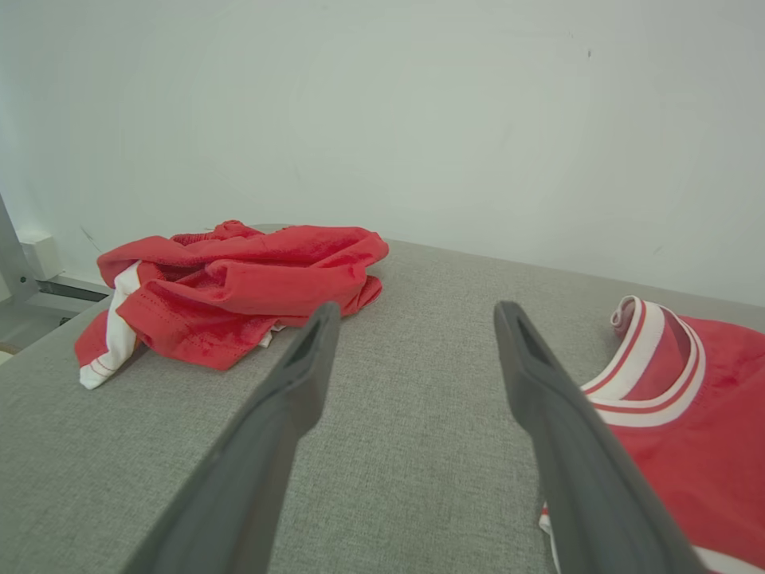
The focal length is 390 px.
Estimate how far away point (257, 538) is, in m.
0.07
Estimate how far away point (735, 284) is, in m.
0.60
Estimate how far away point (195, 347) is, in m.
0.26
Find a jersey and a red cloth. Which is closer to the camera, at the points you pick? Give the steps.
Jersey: at (763, 423), depth ≈ 22.0 cm
Red cloth: at (236, 280), depth ≈ 24.5 cm
Compare the depths: 22.0 < 24.5
Closer to the camera: jersey
